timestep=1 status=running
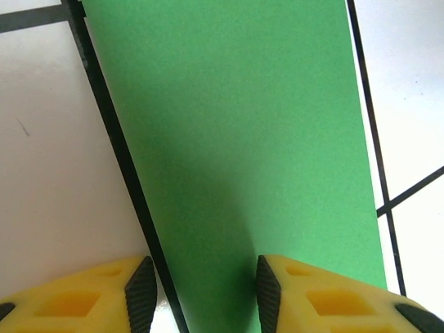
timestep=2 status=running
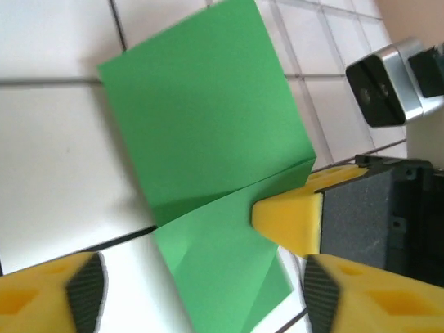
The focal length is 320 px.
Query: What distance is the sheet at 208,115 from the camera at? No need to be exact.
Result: It's 178 millimeters away.
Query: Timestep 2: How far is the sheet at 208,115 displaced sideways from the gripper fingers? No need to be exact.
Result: Something like 3 millimeters to the right.
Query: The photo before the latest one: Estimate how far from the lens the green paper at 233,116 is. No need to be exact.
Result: I'd say 102 millimeters.
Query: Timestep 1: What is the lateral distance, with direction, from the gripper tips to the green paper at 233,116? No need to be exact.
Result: 9 millimeters to the right, more or less.
